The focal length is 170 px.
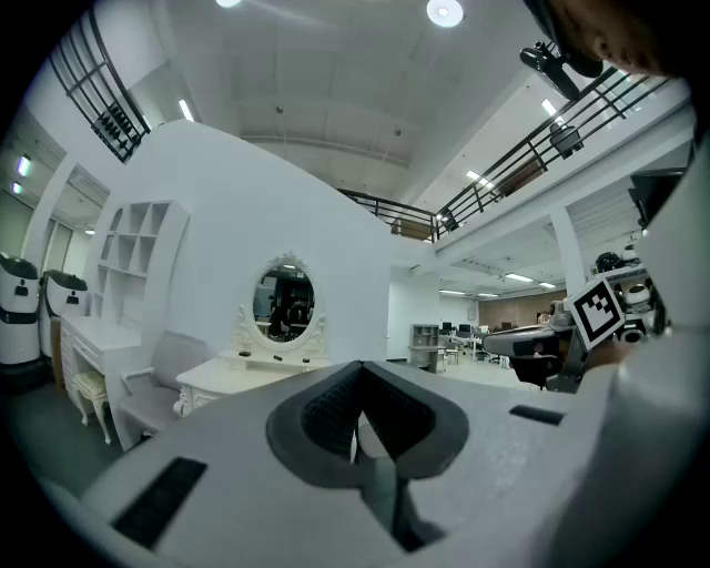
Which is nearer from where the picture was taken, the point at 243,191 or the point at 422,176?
the point at 243,191

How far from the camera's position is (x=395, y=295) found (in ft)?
13.946

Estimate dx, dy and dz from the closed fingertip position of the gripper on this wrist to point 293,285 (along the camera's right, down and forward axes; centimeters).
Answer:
(-48.7, -1.7, 108.4)

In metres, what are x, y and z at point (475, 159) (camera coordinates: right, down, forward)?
(3.509, -3.642, 3.719)

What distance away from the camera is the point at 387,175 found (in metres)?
5.103

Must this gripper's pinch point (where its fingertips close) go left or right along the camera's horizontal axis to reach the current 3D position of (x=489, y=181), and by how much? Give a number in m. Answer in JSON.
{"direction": "right", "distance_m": 2.435}

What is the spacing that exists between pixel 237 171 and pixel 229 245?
807mm

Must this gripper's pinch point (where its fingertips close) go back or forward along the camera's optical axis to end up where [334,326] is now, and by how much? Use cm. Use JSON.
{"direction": "forward", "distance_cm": 110.0}

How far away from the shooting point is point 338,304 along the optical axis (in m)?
1.250

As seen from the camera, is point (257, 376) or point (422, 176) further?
point (422, 176)

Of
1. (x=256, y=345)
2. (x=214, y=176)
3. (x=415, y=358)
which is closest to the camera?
(x=256, y=345)

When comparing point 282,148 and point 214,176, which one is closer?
point 214,176

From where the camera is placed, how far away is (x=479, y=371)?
12.011ft

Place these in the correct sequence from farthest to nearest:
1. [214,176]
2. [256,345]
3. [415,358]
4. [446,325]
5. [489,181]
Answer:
[446,325] > [415,358] > [489,181] > [214,176] > [256,345]

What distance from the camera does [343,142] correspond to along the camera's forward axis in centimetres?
401.1

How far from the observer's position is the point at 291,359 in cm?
101.3

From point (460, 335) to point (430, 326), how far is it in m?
2.124

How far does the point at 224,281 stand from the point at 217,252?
25.2cm

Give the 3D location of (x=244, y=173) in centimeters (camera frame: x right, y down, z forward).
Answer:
(-108.2, -102.7, 125.6)

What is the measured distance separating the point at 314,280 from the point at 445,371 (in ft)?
14.793

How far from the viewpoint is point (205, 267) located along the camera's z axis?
1.046 m

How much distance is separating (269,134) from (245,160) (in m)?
3.966

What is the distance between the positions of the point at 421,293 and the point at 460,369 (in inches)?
97.12

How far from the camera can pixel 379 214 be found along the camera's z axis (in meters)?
3.387

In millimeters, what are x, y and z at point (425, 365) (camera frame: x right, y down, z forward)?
(1785, 2247, 3969)

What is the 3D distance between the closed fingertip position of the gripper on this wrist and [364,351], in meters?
1.231

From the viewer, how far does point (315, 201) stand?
1368 mm
